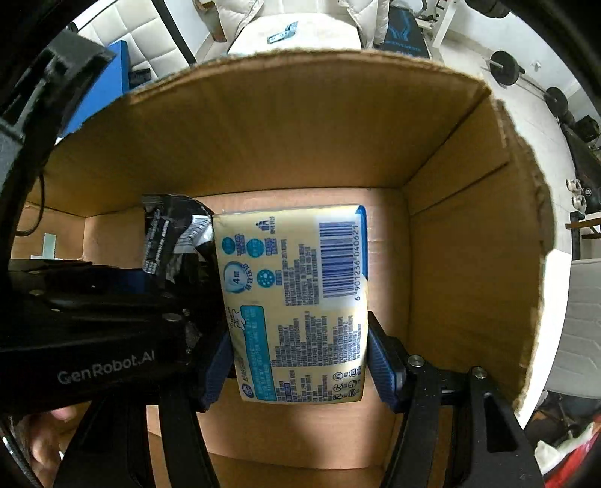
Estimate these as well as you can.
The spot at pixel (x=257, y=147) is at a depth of 9.5 centimetres.
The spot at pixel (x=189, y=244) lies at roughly 10.8 centimetres from the camera.
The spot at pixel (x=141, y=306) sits 7.8 centimetres from the camera.
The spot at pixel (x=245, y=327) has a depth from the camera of 8.9 centimetres.
